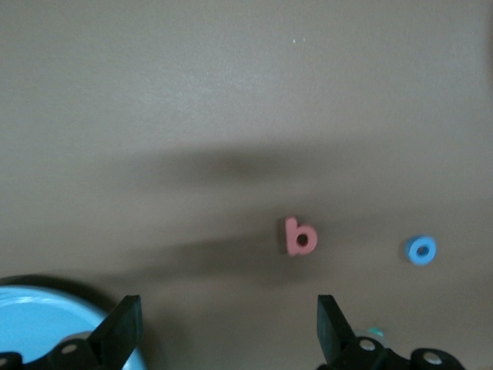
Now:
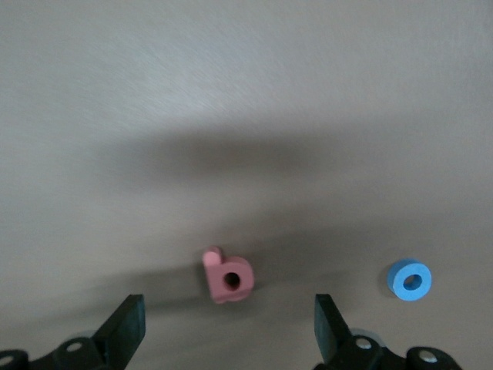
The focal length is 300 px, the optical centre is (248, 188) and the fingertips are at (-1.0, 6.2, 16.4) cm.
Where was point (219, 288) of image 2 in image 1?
[293, 245]
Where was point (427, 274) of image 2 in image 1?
[434, 244]
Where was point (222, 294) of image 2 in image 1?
[294, 249]
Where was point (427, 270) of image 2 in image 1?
[433, 241]
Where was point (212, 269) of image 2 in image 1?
[291, 230]
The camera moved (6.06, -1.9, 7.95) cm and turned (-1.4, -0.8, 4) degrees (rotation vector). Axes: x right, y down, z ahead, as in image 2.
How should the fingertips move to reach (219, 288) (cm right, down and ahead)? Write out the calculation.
In image 1: (293, 245)
Lens distortion: small
With the camera's turn undone = (293, 245) rotated by (1.4, 0.8, -4) degrees = (301, 234)
Disparity in x = 301 - 219 = 82 px
Pixels from centre = 301 - 248 = 53 px
Depth = (focal length * move right - pixels from centre * move ahead) / disparity = (300 * 6.06 - 53 * 7.95) / 82 = (1818 - 421.35) / 82 = 1396.65 / 82 = 17.0 cm
Right of the camera = (x - centre x) * depth / focal length = (219 - 248) * 17.0 / 300 = -1.6 cm
Down from the camera = (y - centre y) * depth / focal length = (288 - 188) * 17.0 / 300 = 5.7 cm
Offset = (right, down, depth) - fingertips = (-1.6, 5.7, 17.0) - (-1.0, 6.2, 16.4) = (-0.6, -0.5, 0.6) cm
Is that point where the fingertips would close? maybe
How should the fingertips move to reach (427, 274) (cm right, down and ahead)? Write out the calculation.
In image 1: (434, 244)
Lens distortion: small
With the camera's turn undone = (434, 244) rotated by (1.4, 0.8, -4) degrees = (442, 224)
Disparity in y = 224 - 274 = -50 px
Pixels from centre = 224 - 188 = 36 px
Depth = (focal length * move down - pixels from centre * move ahead) / disparity = (300 * (-1.9) - 36 * 7.95) / (-50) = (-570 - 286.2) / (-50) = -856.2 / (-50) = 17.1 cm
Right of the camera = (x - centre x) * depth / focal length = (427 - 248) * 17.1 / 300 = 10.2 cm
Down from the camera = (y - centre y) * depth / focal length = (274 - 188) * 17.1 / 300 = 4.9 cm
Offset = (right, down, depth) - fingertips = (10.2, 4.9, 17.1) - (-1.0, 6.2, 16.4) = (11.2, -1.3, 0.7) cm
Is that point where the fingertips would close? no
